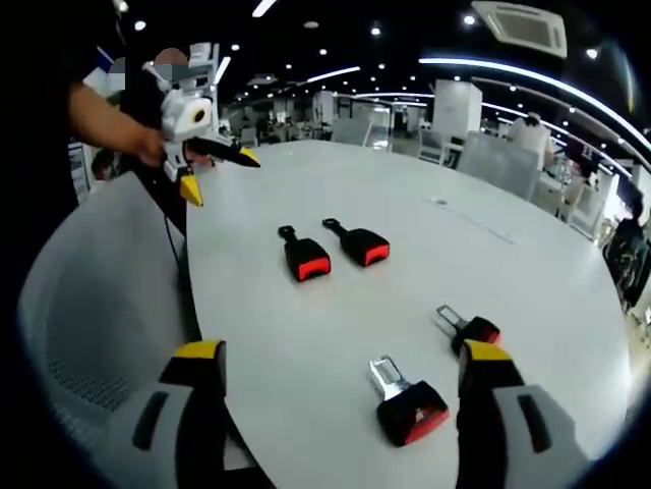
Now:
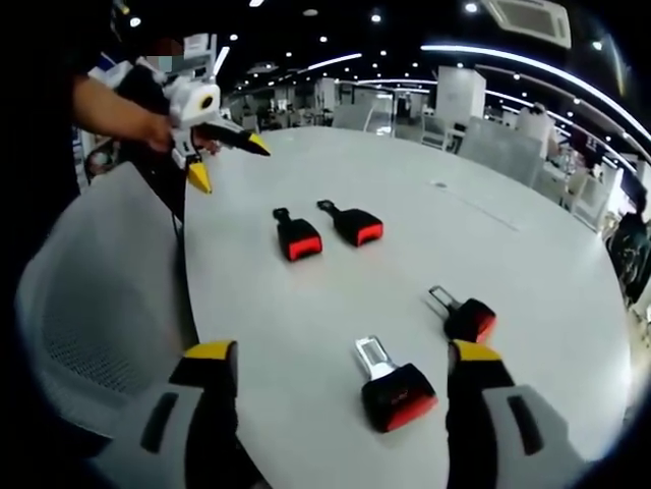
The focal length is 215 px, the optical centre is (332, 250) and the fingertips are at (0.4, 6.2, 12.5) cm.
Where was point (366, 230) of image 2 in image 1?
[374, 251]
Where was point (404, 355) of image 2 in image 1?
[415, 373]
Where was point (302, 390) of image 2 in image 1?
[318, 411]
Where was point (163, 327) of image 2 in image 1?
[168, 347]
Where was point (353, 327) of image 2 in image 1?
[365, 347]
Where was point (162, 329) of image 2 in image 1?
[167, 349]
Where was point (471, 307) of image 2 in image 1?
[477, 324]
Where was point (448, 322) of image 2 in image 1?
[455, 340]
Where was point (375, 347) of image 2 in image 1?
[389, 367]
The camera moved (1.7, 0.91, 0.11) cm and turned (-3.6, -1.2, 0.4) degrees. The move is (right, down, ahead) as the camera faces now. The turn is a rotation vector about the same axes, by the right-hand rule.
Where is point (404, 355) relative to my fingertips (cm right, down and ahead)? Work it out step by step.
Same point in image 1: (415, 373)
Lens distortion: too large to triangulate
Depth by eye ≈ 17.7 cm
Right of the camera ≈ 6.7 cm
Down from the camera ≈ 9.8 cm
Offset = (right, down, depth) − fingertips = (6.7, 9.8, 17.7) − (0.4, 6.2, 12.5) = (6.3, 3.6, 5.2) cm
Between the fingers? no
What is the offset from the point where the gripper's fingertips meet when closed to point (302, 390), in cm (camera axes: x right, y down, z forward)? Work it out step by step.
Same point in image 1: (318, 411)
Lens distortion: too large to triangulate
Depth by eye ≈ 15.2 cm
Right of the camera ≈ -2.5 cm
Down from the camera ≈ 11.8 cm
Offset = (right, down, depth) − fingertips = (-2.5, 11.8, 15.2) − (0.4, 6.2, 12.5) = (-2.9, 5.6, 2.7) cm
Between the fingers? no
